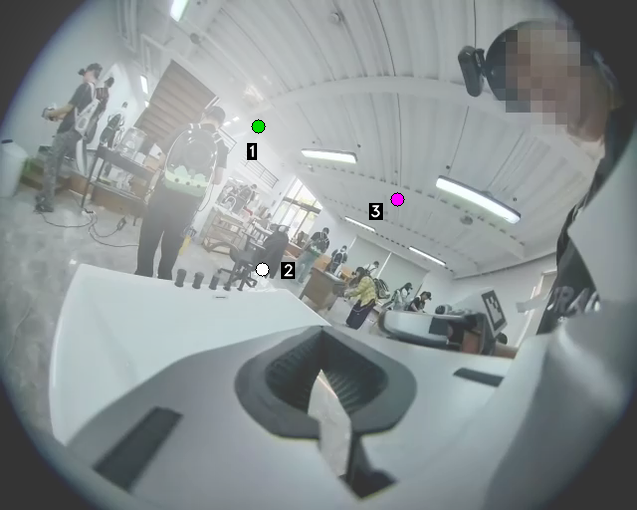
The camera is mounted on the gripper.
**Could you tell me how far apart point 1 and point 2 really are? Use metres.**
2.72 m

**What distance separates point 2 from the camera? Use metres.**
1.90 m

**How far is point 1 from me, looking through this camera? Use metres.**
2.26 m

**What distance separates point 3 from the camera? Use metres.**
2.79 m

